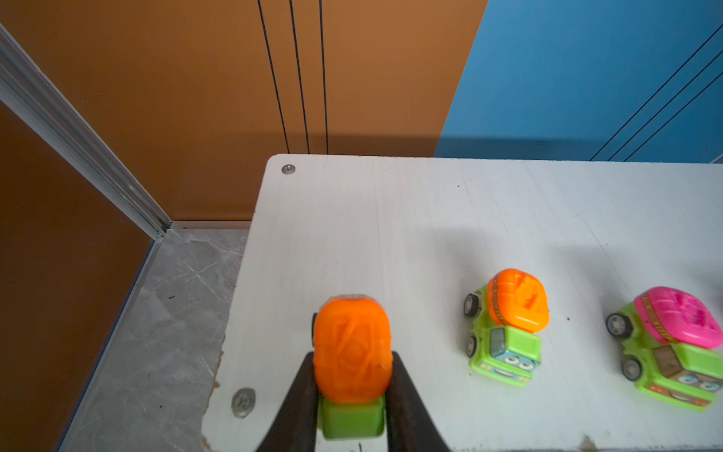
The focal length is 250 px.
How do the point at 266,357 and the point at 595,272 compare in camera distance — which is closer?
the point at 266,357

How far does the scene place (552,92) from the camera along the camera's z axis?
15.56 inches

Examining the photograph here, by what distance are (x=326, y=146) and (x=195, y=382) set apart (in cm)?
44.3

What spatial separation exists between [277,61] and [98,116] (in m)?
0.321

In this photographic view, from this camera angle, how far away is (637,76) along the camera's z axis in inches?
14.89

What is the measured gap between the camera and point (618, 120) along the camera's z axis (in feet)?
1.431

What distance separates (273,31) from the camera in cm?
32.6

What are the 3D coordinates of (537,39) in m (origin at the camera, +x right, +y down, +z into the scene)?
(0.247, -0.226, 0.337)

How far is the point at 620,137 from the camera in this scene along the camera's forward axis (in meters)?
0.464

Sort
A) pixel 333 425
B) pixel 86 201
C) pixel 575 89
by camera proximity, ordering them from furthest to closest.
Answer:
pixel 86 201, pixel 575 89, pixel 333 425

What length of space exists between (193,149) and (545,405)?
560 mm

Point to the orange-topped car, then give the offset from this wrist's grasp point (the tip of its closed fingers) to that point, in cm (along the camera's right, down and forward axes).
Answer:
[353, 336], offset (0.1, -2.0, -2.1)

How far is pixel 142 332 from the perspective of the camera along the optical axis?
0.468 meters

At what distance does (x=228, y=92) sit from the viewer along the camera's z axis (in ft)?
1.268

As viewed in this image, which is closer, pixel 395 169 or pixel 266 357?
pixel 266 357

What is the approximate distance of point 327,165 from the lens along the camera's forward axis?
22.9 centimetres

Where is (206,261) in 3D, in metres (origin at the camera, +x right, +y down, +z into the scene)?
(-0.316, 0.082, 0.551)

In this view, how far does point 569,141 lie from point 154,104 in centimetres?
72.0
